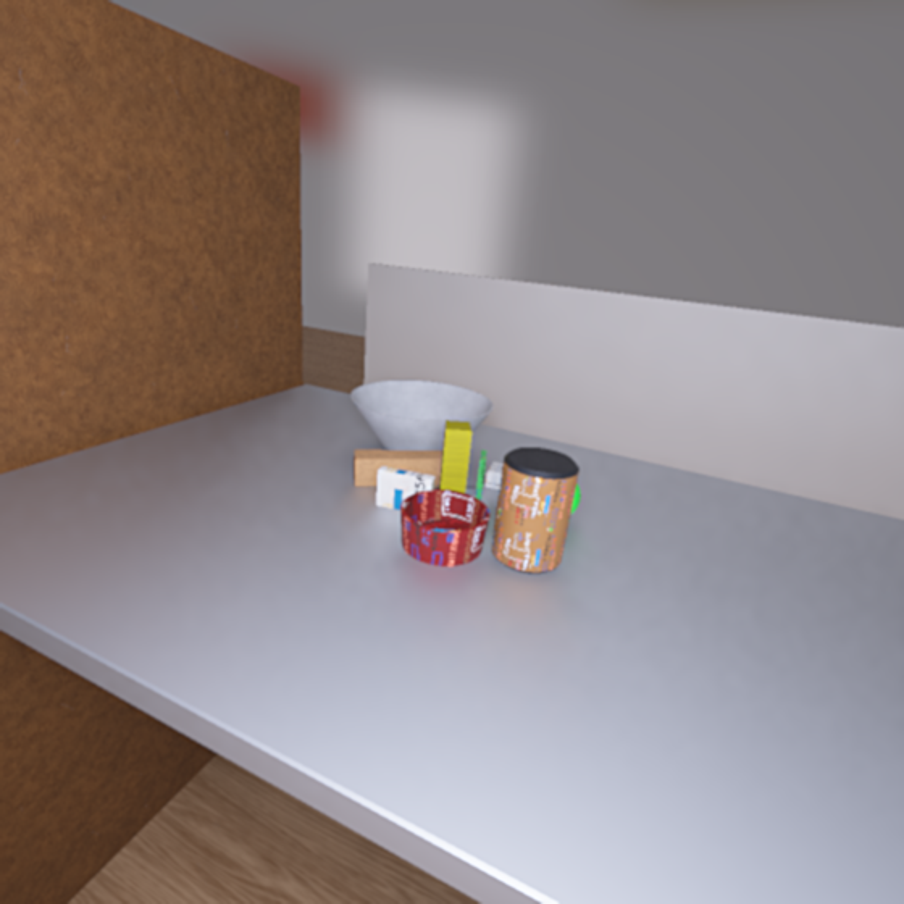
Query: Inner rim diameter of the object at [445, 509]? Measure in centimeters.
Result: approx. 8.6 cm
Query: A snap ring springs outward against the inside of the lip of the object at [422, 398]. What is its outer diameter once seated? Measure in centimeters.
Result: approx. 21.1 cm
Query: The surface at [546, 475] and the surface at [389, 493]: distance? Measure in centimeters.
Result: approx. 20.9 cm
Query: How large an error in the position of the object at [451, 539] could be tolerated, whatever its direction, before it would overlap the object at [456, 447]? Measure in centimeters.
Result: approx. 2.6 cm
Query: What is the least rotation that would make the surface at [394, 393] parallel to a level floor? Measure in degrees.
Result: approx. 58°
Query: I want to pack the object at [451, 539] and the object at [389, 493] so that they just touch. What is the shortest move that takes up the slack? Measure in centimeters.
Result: approx. 1.2 cm
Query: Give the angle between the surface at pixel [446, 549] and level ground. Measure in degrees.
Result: approx. 85°
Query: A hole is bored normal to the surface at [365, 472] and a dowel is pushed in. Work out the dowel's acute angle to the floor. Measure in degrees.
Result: approx. 0°
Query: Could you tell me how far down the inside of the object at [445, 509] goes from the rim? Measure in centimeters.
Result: approx. 3.4 cm
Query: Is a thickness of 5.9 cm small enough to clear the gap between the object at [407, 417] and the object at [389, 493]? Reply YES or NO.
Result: YES
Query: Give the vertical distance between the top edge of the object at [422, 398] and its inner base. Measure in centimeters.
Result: approx. 6.7 cm
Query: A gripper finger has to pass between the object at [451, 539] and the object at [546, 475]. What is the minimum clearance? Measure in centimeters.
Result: approx. 0.6 cm
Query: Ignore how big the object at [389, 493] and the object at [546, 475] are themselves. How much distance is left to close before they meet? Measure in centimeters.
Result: approx. 8.8 cm
